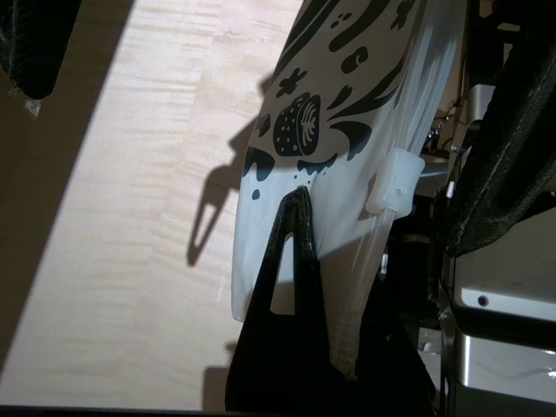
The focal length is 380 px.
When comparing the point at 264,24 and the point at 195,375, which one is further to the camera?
the point at 264,24

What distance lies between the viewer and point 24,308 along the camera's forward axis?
10.49 inches

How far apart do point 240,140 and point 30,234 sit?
0.573ft

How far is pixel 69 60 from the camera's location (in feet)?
1.060

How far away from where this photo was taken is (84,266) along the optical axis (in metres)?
0.276

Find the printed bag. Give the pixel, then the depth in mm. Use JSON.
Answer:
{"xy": [311, 104], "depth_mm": 126}

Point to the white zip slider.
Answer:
[395, 185]

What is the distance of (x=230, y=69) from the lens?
0.325m

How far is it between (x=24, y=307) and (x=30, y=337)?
2.2 centimetres

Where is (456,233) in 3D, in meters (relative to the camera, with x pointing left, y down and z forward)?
(-0.034, 0.005, 0.071)

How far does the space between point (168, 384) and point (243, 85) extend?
0.782ft

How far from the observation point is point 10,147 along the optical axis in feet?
0.984

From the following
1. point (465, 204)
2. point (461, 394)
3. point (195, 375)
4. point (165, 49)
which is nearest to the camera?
point (465, 204)

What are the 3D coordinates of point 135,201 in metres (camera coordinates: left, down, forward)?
(0.110, -0.005, 0.290)

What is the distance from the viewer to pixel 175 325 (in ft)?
0.874

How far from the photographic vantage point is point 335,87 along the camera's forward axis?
118 millimetres

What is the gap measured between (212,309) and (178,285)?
0.030 meters

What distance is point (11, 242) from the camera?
0.279 m

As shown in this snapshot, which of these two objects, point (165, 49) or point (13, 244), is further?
point (165, 49)
